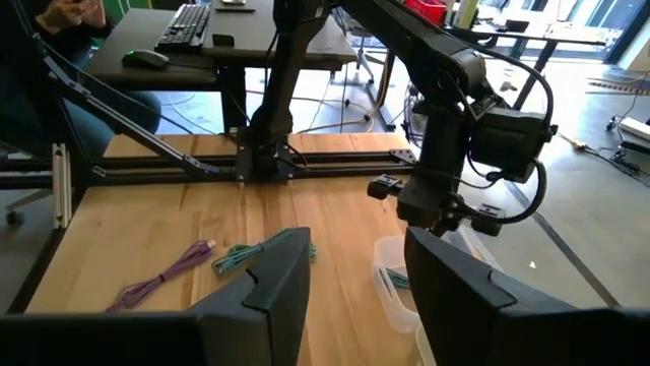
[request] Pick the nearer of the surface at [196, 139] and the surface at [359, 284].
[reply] Depth-wise, of the surface at [196, 139] and the surface at [359, 284], the nearer is the surface at [359, 284].
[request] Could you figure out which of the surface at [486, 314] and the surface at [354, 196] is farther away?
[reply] Of the surface at [486, 314] and the surface at [354, 196], the one sitting further away is the surface at [354, 196].
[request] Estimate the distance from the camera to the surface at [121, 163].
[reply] Along the camera's viewing axis, the surface at [121, 163] is 0.707 metres out.
